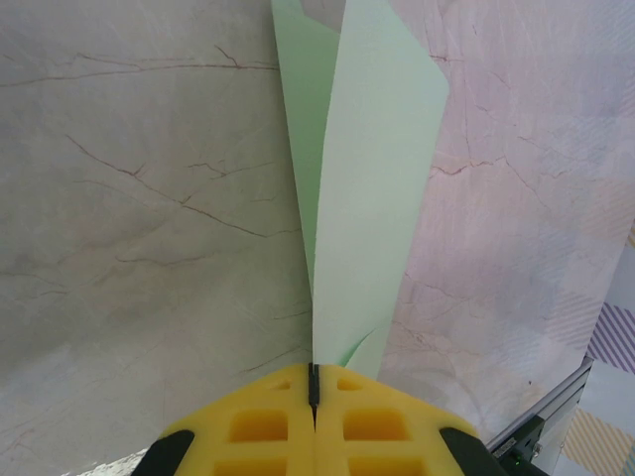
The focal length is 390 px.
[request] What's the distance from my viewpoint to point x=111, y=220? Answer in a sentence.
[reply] The depth of point x=111, y=220 is 9.5cm.
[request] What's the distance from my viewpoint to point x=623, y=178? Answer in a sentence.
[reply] The depth of point x=623, y=178 is 39.9cm.
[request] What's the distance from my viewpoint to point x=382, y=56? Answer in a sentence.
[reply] The depth of point x=382, y=56 is 13.0cm.
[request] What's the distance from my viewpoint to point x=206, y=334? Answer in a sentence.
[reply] The depth of point x=206, y=334 is 12.2cm.
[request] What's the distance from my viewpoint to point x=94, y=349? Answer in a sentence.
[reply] The depth of point x=94, y=349 is 10.1cm.
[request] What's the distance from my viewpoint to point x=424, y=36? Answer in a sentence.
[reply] The depth of point x=424, y=36 is 14.7cm.
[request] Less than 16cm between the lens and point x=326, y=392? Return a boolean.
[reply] True
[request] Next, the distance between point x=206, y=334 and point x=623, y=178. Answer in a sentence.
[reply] The Euclidean distance from point x=206, y=334 to point x=623, y=178 measures 46.0cm.
